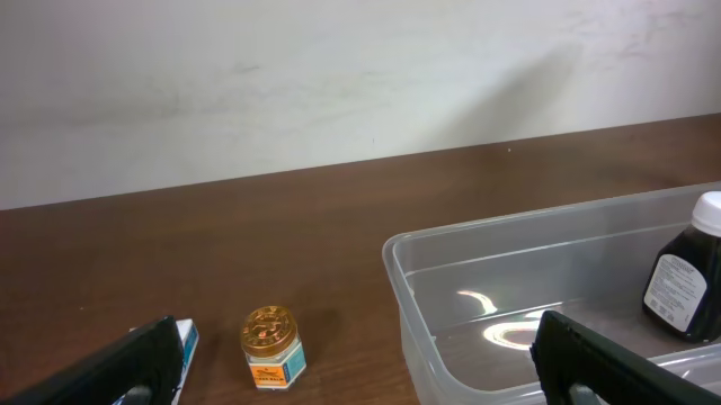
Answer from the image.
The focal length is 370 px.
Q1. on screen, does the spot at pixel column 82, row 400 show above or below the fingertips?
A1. below

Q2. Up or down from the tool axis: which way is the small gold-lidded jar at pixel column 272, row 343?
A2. down

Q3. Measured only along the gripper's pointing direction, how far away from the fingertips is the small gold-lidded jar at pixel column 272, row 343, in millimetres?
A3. 108 millimetres

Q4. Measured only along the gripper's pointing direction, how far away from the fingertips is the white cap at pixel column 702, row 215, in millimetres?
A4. 150 millimetres

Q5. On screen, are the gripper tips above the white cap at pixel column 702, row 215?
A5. no

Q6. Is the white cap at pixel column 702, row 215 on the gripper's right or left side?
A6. right

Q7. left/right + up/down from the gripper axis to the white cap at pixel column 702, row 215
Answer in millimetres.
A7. right by 234 millimetres / down by 45 millimetres

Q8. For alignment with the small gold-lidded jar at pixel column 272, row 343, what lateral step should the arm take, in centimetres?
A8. left by 6.0 centimetres

